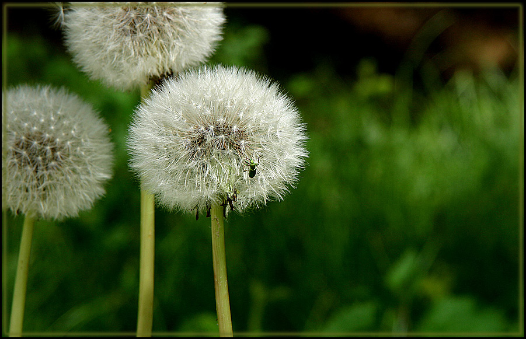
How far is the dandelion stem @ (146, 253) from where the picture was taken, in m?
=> That's 0.148 m.
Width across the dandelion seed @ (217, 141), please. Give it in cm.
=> Looks like 4.6 cm.
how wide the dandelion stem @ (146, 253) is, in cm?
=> Looks like 0.4 cm.
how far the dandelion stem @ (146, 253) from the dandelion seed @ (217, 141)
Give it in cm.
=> About 3.7 cm, straight-line.
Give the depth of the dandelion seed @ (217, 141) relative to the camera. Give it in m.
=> Maybe 0.140 m.
